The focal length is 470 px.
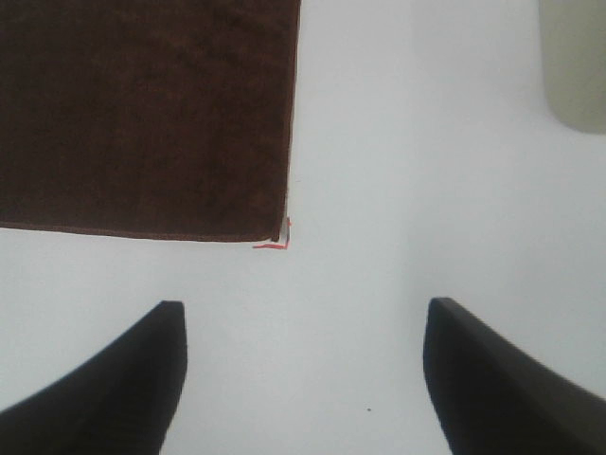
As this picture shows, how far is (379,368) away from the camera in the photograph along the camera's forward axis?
1.023 ft

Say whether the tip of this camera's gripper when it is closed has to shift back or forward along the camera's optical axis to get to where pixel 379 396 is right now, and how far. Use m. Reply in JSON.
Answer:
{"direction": "forward", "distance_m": 0.188}

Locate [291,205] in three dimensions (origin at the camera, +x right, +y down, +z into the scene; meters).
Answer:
(-0.009, -0.004, 0.345)

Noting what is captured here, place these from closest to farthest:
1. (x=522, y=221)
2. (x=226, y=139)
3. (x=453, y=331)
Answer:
1. (x=453, y=331)
2. (x=522, y=221)
3. (x=226, y=139)

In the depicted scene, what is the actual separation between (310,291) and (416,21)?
0.214 metres

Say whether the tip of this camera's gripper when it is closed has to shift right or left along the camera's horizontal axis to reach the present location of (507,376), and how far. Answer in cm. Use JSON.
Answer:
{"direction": "right", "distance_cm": 3.5}

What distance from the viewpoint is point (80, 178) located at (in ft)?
1.240

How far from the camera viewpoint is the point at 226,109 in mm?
365

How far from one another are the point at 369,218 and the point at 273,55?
148 millimetres

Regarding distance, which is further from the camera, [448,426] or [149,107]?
[149,107]

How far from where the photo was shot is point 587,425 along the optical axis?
0.219ft

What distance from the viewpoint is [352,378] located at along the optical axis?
0.314 metres

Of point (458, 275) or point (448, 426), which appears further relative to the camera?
point (458, 275)

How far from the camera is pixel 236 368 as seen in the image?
330 mm

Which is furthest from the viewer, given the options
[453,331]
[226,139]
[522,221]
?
[226,139]

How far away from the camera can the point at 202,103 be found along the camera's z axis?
14.55 inches

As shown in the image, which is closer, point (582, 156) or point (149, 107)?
point (582, 156)

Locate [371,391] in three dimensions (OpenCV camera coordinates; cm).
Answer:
(4.5, 11.7, 31.0)

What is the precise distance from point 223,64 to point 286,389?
0.804 feet

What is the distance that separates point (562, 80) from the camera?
0.318 meters

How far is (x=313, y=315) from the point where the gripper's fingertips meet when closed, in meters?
0.210

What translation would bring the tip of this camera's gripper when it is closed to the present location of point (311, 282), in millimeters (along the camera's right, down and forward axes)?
(6, 18, 210)

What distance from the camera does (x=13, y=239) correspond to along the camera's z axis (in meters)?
0.381

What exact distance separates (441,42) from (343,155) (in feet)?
0.361

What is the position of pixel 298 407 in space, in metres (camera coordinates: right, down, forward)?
(-0.003, 0.130, 0.317)

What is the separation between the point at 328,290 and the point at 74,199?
0.213 metres

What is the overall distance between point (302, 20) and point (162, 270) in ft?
0.724
